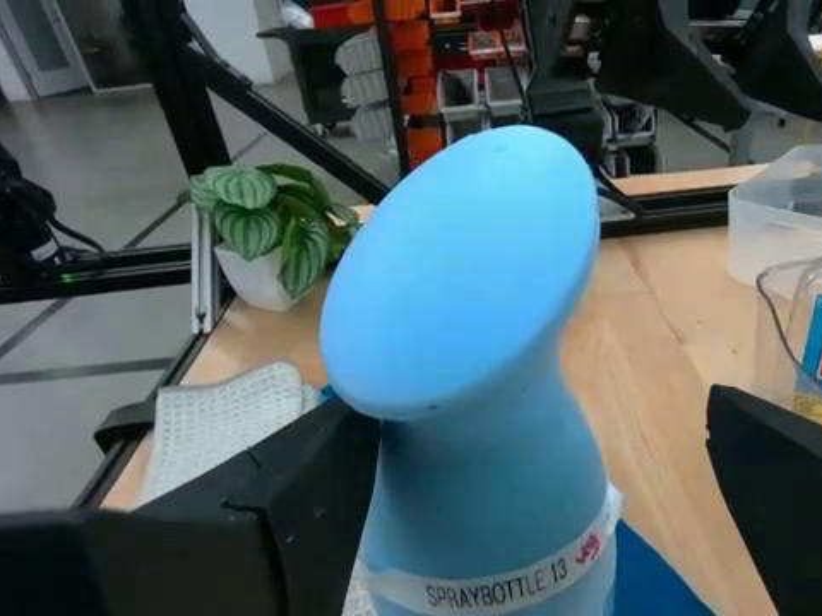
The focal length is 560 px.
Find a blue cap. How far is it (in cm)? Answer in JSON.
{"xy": [464, 325], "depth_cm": 8.3}
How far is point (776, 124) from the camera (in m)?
3.391
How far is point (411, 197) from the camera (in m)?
0.107
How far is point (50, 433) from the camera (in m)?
1.715
